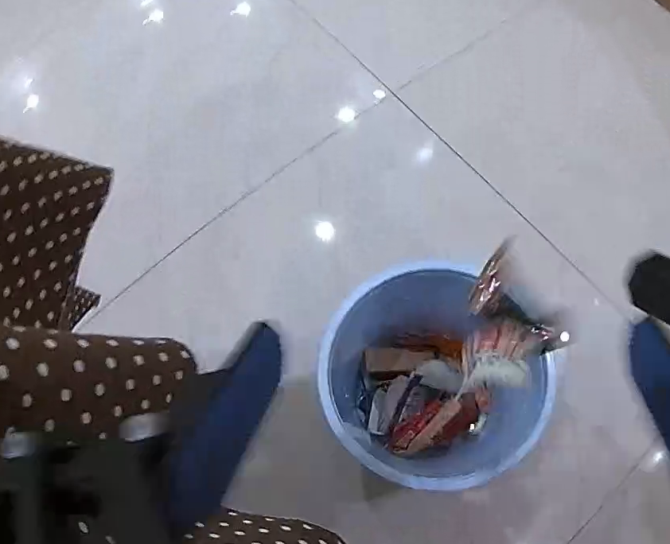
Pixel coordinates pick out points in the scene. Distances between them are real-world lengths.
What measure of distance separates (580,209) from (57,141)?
1.04 metres

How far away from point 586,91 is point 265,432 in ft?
2.91

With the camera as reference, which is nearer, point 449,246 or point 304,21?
point 449,246

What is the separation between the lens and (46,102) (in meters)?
0.93

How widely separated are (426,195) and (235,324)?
0.38 m

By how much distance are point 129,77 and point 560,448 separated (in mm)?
1070

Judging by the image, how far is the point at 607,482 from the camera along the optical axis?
0.63 meters

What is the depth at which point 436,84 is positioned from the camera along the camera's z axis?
0.88m

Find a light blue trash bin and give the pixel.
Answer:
(507, 429)

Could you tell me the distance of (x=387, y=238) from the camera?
0.79 meters

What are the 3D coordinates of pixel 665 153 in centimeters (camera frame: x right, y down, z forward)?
(66.4, -22.9, 80.9)

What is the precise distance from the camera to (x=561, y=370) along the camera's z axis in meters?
0.70

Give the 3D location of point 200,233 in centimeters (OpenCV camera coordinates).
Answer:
(-22.8, -5.8, 80.9)

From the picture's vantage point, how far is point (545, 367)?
47.4 centimetres

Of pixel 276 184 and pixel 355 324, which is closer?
pixel 355 324

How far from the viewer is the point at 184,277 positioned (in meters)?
0.79

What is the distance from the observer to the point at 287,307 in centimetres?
76.1

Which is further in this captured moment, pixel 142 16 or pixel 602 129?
pixel 142 16
